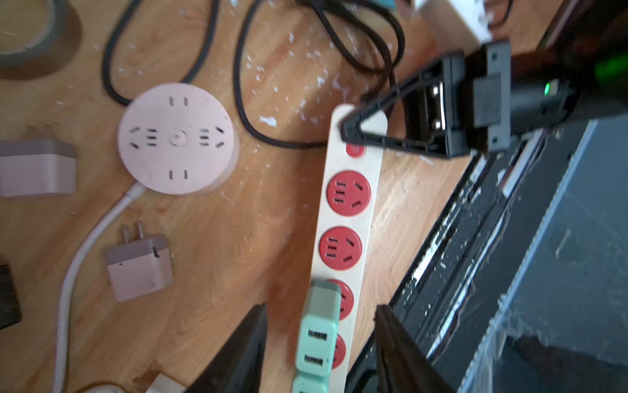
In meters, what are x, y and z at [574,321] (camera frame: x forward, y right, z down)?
(0.295, 0.348, 0.165)

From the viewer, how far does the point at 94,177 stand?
21.6 centimetres

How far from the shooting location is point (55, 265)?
20.5 centimetres

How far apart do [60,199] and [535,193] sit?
55.3 centimetres

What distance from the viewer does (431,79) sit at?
0.153m

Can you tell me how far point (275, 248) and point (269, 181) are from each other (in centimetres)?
6.9

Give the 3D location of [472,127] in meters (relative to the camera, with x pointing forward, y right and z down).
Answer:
(0.146, 0.104, -0.039)

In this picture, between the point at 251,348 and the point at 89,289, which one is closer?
the point at 251,348

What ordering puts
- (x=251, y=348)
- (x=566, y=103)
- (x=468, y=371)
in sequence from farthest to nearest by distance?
(x=468, y=371), (x=566, y=103), (x=251, y=348)

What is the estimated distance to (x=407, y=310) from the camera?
0.851 ft

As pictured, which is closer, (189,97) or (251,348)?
(251,348)

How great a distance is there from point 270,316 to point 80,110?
27.4 cm

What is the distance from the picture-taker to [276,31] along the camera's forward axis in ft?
0.848

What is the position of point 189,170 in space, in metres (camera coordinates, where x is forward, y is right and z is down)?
(0.204, -0.118, -0.018)

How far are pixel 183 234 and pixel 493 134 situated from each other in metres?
0.277

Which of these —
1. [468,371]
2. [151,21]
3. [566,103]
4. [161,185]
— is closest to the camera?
[566,103]

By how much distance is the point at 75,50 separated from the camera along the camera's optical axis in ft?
0.722

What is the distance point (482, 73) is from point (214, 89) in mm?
242

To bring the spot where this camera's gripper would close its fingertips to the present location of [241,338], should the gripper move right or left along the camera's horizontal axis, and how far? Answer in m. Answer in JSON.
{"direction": "left", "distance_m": 0.026}

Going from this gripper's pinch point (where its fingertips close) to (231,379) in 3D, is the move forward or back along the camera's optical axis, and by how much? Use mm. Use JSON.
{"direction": "back", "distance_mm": 32}

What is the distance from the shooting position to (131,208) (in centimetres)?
21.9

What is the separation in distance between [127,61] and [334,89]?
22.2 cm

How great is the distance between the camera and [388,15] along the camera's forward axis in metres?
0.277

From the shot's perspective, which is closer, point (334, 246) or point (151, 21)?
point (334, 246)

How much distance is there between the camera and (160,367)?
0.212 m

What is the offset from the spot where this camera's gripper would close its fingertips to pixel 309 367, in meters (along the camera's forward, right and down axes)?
(0.057, -0.005, 0.064)

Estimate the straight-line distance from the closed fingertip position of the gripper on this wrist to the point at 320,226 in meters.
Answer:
0.095
